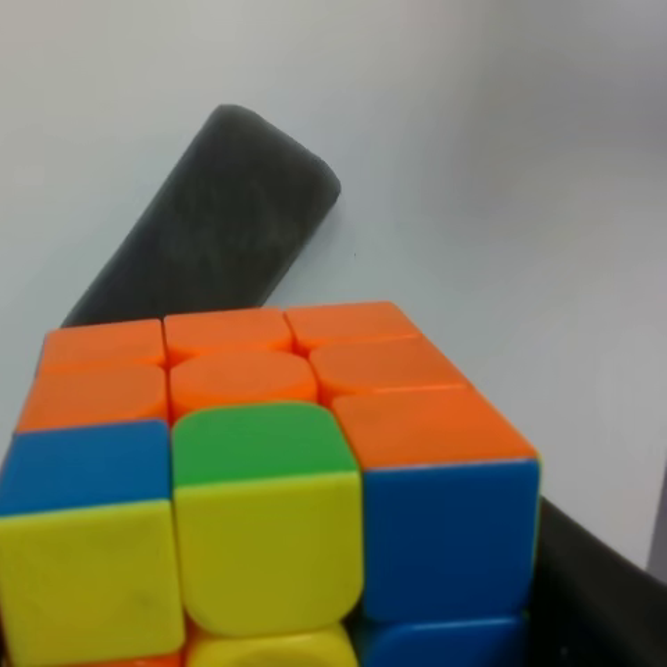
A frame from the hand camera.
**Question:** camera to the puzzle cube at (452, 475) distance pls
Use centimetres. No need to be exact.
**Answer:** The depth of the puzzle cube at (452, 475) is 8 cm.

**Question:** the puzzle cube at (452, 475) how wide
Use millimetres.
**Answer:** The true width of the puzzle cube at (452, 475) is 17 mm.

